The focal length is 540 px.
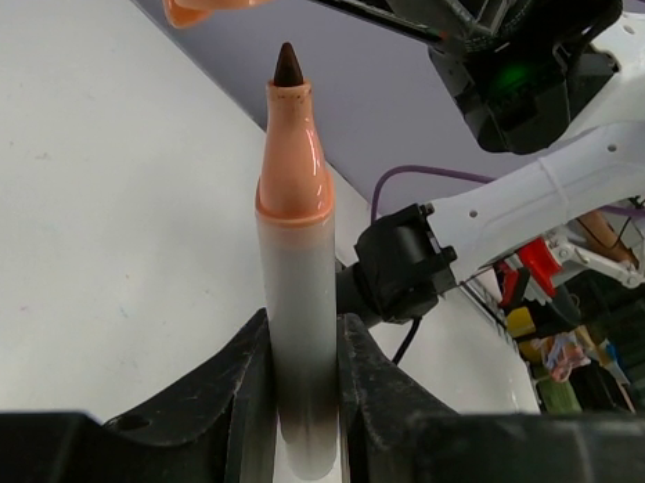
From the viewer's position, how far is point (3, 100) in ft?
1.202

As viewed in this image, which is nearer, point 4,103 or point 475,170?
point 4,103

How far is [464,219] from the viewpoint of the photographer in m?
0.453

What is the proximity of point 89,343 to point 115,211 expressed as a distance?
4.42 inches

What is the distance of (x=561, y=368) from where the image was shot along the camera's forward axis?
9.362ft

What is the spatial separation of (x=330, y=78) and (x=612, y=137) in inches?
14.45

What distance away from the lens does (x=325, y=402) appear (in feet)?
0.271

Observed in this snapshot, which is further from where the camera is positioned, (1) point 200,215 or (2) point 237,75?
(2) point 237,75

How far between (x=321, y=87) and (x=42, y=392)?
0.522 meters

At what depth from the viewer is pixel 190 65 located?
0.603 m

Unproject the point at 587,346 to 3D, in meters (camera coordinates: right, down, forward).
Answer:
(1.513, 0.600, 3.034)

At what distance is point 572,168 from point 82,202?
372 mm

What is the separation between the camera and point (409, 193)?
794 mm

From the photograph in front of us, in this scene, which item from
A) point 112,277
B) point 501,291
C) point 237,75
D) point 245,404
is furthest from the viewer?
point 501,291

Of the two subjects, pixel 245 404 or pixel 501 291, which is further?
pixel 501 291

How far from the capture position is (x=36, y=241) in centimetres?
33.0

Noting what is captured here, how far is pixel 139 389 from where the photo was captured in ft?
1.087

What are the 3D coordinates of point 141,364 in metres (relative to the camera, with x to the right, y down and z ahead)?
(-0.115, 0.079, 0.343)

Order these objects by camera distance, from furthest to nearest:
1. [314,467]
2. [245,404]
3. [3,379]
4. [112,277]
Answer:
1. [112,277]
2. [3,379]
3. [245,404]
4. [314,467]

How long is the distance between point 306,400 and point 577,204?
38.8cm

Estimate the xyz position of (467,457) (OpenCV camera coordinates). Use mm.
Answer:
(9, 13, 32)

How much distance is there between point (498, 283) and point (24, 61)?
94.5cm

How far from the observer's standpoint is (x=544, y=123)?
0.858 feet
